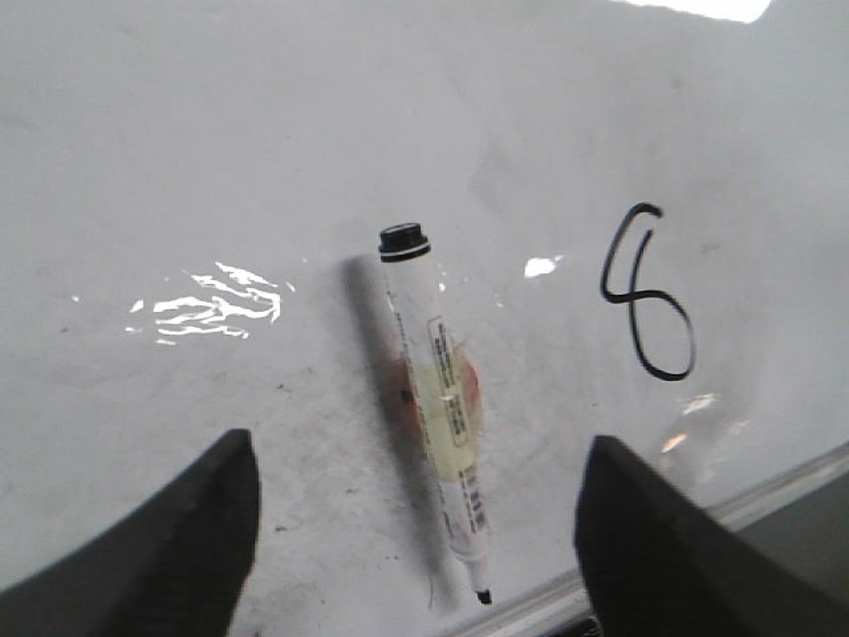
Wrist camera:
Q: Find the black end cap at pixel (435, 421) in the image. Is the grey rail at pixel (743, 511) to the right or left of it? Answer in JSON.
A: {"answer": "right"}
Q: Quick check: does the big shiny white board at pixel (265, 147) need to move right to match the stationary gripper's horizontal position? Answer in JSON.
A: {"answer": true}
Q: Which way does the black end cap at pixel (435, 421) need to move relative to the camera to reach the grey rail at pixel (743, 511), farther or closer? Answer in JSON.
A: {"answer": "farther"}
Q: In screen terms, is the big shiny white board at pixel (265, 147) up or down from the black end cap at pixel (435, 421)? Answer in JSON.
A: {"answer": "up"}
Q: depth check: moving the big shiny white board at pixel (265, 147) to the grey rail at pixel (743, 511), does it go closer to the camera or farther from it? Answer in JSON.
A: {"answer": "farther"}
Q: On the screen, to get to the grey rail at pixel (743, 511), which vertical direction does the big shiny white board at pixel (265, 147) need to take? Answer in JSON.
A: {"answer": "down"}
